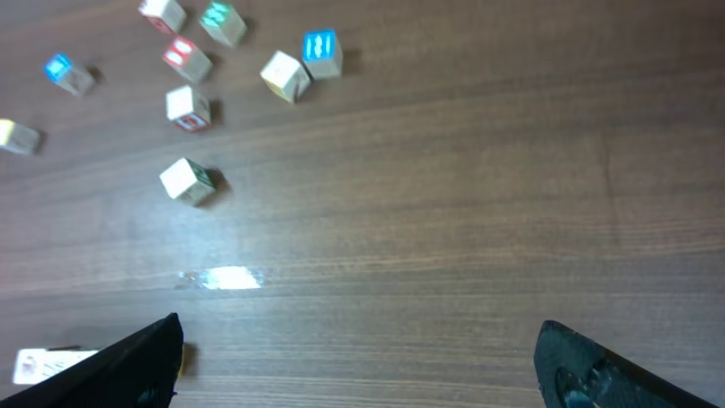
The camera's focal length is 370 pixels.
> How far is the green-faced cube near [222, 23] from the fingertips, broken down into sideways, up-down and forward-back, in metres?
0.148 meters left, 0.084 meters up, 0.361 meters forward.
